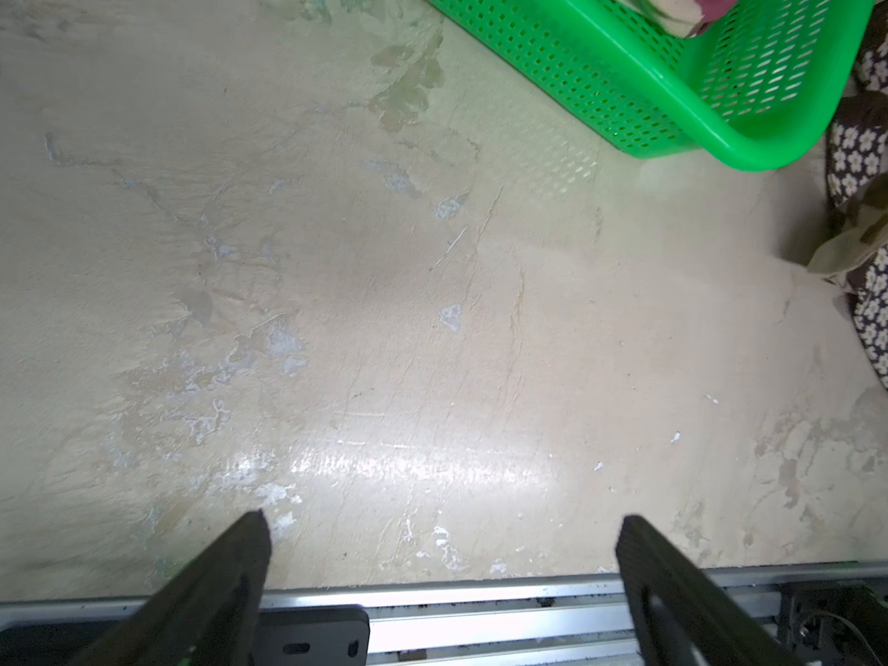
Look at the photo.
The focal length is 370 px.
the green basket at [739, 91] depth value: 26.8cm.
required lateral move for the green basket: Right.
Aim at the green basket image vertical direction: Up.
